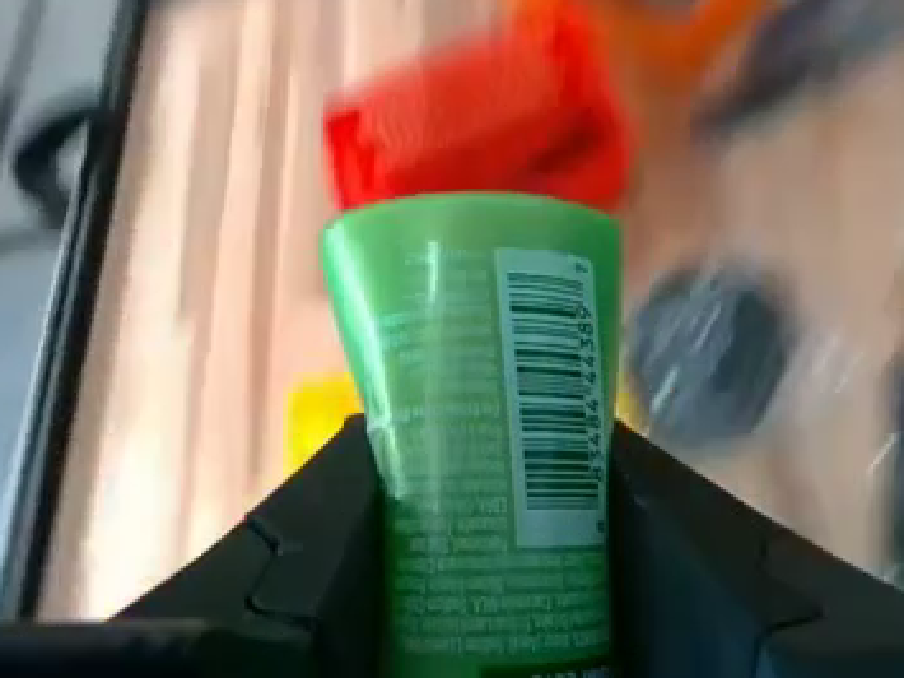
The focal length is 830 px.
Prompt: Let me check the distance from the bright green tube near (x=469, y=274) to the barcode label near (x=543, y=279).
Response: The segment joining the bright green tube near (x=469, y=274) and the barcode label near (x=543, y=279) has a length of 0.8cm.

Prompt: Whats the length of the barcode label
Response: From one end to the other, the barcode label is roughly 3.2cm.

